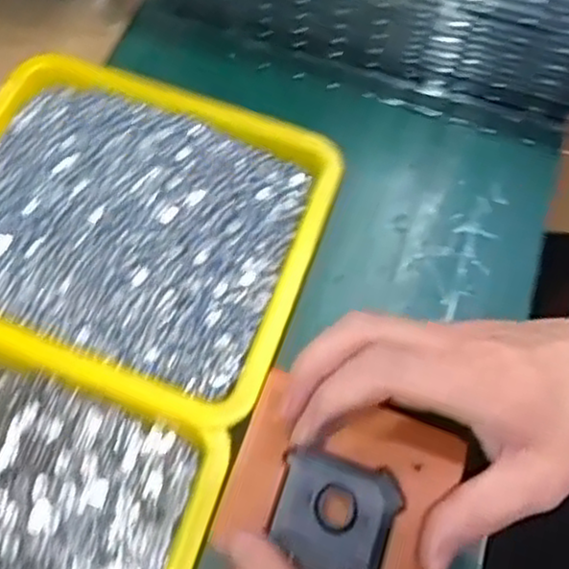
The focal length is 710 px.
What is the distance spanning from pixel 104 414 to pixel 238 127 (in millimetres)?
178

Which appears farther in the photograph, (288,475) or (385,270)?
(385,270)

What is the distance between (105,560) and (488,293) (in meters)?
0.237

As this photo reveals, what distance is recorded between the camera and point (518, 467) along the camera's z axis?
328mm

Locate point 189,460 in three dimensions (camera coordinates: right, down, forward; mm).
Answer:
(-48, 83, 381)

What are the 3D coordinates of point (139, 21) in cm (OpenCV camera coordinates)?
(-10.2, -18.3, 46.3)

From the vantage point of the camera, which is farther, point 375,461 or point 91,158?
point 91,158

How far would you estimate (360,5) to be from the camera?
0.395 metres

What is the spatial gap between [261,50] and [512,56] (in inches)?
6.36

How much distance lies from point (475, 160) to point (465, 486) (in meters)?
0.197

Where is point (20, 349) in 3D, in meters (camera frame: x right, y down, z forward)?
(-0.137, 0.030, 0.378)

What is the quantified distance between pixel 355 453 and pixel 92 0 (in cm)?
33.0

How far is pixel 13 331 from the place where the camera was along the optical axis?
381 millimetres

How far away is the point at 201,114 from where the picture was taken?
1.394ft

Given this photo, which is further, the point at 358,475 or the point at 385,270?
the point at 385,270

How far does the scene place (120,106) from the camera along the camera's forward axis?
0.428 m

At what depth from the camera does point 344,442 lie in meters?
0.362

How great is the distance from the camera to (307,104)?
0.468 m

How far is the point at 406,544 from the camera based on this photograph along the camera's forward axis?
1.143 ft

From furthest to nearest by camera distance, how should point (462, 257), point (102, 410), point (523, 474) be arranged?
point (462, 257), point (102, 410), point (523, 474)

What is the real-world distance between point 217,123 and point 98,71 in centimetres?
8.6

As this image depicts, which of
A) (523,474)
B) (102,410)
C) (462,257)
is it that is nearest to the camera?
(523,474)

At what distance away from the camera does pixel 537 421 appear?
1.073 ft
